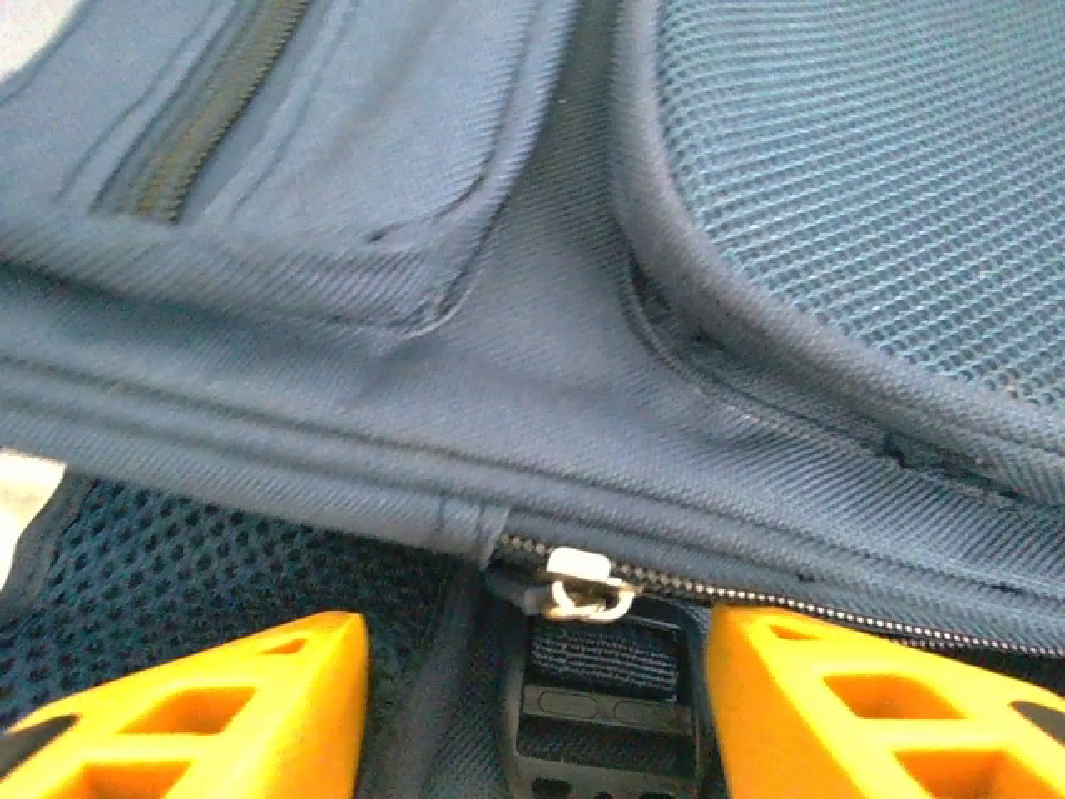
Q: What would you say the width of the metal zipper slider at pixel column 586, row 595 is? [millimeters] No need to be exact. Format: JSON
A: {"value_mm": 10}
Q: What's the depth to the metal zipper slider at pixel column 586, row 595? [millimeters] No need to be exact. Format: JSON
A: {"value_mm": 77}
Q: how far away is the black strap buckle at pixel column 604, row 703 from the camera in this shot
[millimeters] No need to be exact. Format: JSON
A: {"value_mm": 84}
